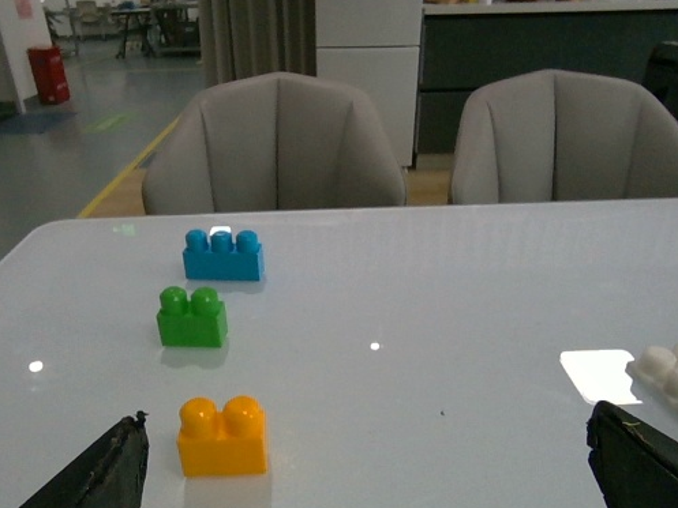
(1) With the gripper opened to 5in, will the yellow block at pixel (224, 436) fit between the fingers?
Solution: yes
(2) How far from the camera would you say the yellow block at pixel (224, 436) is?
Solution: 39.6cm
